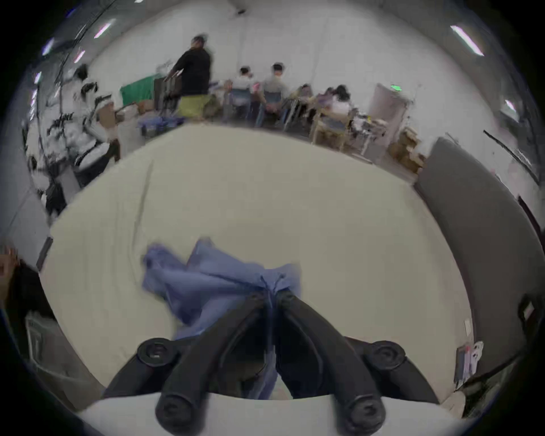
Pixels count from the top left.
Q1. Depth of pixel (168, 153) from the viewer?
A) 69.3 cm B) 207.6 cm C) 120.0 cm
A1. A

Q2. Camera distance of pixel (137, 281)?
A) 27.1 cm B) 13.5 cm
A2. A

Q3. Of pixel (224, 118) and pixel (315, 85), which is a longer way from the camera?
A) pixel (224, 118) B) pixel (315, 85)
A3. B

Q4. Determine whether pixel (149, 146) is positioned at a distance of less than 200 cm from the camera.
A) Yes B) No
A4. A

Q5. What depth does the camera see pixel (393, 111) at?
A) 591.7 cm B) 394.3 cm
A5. B

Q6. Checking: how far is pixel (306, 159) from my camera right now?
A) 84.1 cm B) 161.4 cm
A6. A

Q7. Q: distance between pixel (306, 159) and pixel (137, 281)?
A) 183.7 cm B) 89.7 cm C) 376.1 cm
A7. B

